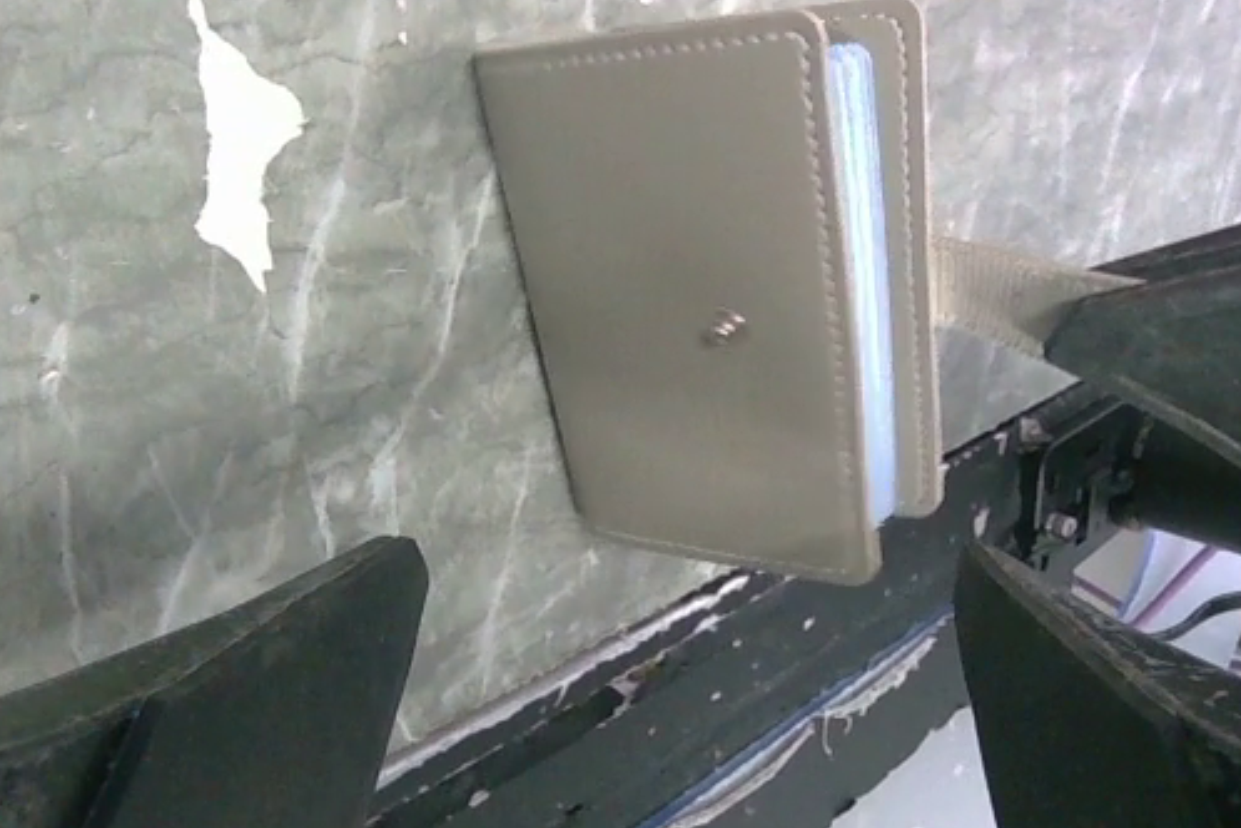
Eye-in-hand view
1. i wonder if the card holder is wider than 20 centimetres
No.
